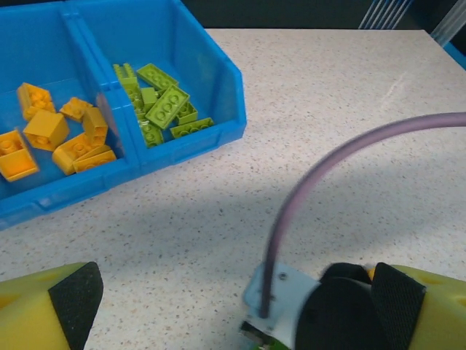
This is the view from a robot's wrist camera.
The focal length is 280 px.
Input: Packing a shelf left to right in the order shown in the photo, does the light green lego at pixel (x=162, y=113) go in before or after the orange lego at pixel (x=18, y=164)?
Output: After
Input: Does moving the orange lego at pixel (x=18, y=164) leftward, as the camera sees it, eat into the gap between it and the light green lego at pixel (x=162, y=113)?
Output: No
